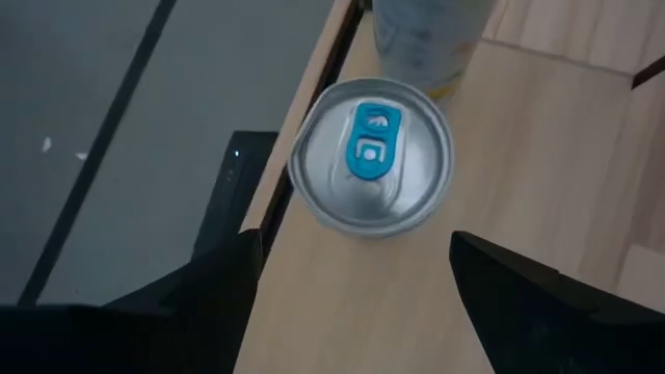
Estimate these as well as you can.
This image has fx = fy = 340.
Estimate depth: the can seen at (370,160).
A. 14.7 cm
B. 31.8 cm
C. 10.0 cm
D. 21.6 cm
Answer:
C. 10.0 cm
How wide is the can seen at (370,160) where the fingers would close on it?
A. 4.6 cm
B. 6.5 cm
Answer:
A. 4.6 cm
